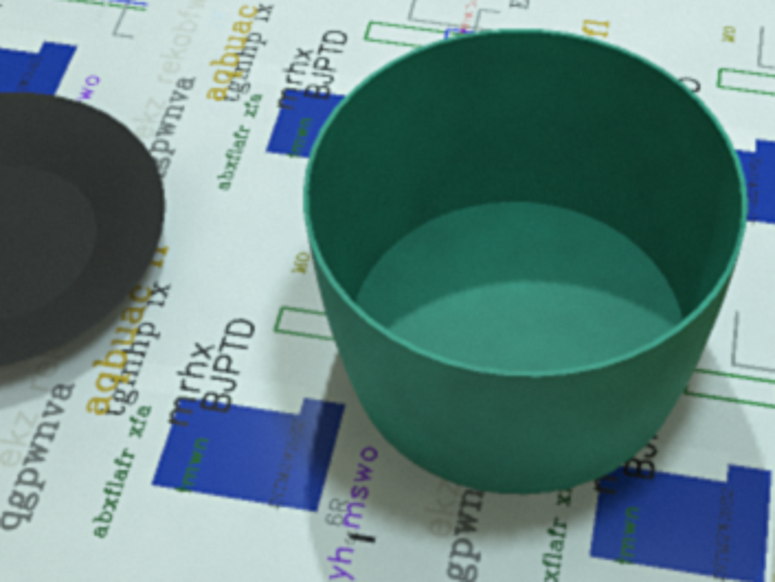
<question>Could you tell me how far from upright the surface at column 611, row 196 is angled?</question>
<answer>around 7 deg</answer>
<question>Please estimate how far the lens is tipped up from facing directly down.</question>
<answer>around 35 deg</answer>
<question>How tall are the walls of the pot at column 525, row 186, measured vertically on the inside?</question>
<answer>around 10.9 cm</answer>
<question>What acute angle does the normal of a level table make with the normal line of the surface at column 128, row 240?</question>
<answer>around 23 deg</answer>
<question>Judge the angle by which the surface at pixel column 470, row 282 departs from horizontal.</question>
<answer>around 0 deg</answer>
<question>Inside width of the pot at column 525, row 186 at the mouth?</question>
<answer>around 17.5 cm</answer>
